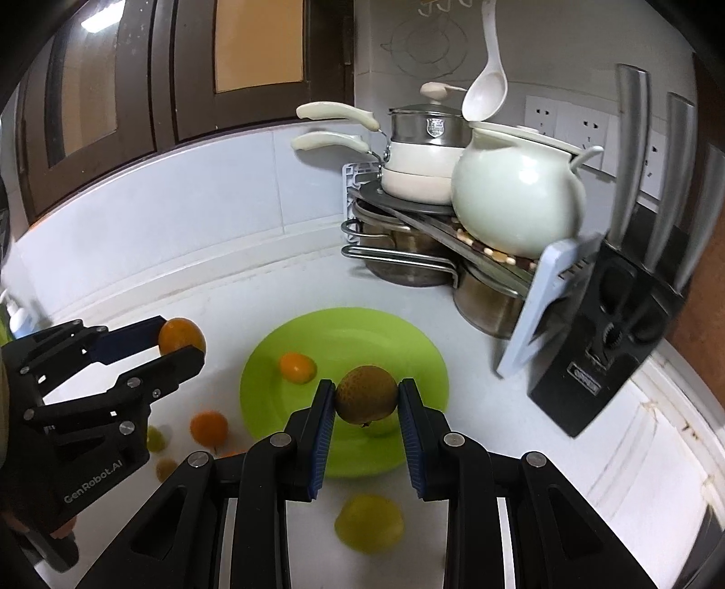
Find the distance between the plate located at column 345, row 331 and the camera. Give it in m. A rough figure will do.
0.35 m
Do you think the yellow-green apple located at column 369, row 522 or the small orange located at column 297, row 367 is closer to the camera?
the yellow-green apple
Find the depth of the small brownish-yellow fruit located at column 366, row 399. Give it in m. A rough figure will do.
0.11 m
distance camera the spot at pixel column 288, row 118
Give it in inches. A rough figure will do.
17 in
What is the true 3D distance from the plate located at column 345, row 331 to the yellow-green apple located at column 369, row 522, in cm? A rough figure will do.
23 cm
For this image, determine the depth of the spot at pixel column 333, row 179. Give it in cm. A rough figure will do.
48 cm
